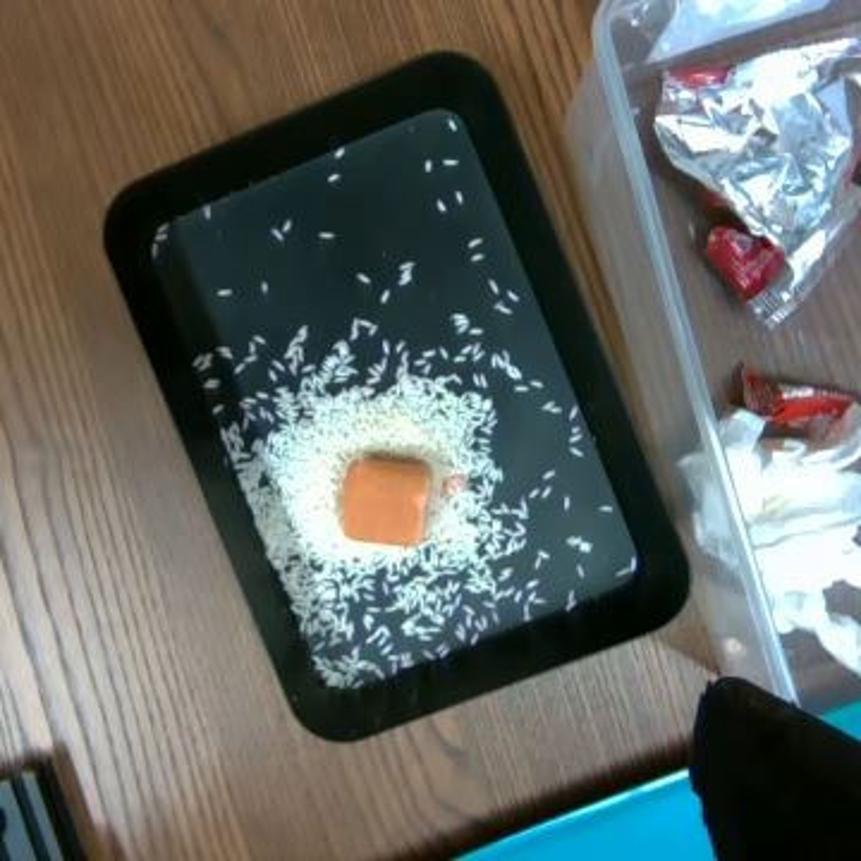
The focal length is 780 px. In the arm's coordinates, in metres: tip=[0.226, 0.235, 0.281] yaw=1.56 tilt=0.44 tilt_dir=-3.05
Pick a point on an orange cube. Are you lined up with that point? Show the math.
Orange cube: pixel (386, 489)
Spot straight below the gripper: (351, 496)
Gap right in the picture ≈ 0.016 m
Gap up in the picture ≈ 0.004 m
Picture right, in the arm's axes = (cos(yaw), sin(yaw)) = (cos(1.56), sin(1.56)) = (0.011, 1.000)
Picture up, in the arm's axes = (-sin(yaw), cos(yaw)) = (-1.000, 0.011)
Move = gap right × picture right + gap up × picture up = 0.016 × (0.011, 1.000) + 0.004 × (-1.000, 0.011) = (-0.004, 0.016) m
Target = tip + move = (0.226, 0.235) + (-0.004, 0.016) = (0.222, 0.251) m
Distance to move = √((-0.004)² + 0.016²) = 0.016 m
Lined up (within 0.02 m)? 0.016 < 0.02, so yes
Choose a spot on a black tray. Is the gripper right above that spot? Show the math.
Black tray: pixel (242, 180)
Spot straight below the gripper: (351, 496)
Gap right in the picture ≈ -0.056 m
Gap up in the picture ≈ 0.150 m
Picture right, in the arm's axes = (cos(yaw), sin(yaw)) = (cos(1.56), sin(1.56)) = (0.011, 1.000)
Picture up, in the arm's axes = (-sin(yaw), cos(yaw)) = (-1.000, 0.011)
Move = gap right × picture right + gap up × picture up = -0.056 × (0.011, 1.000) + 0.150 × (-1.000, 0.011) = (-0.151, -0.054) m
Target = tip + move = (0.226, 0.235) + (-0.151, -0.054) = (0.075, 0.181) m
Distance to move = √((-0.151)² + (-0.054)²) = 0.160 m
Lined up (within 0.02 m)? 0.160 ≥ 0.02, so no
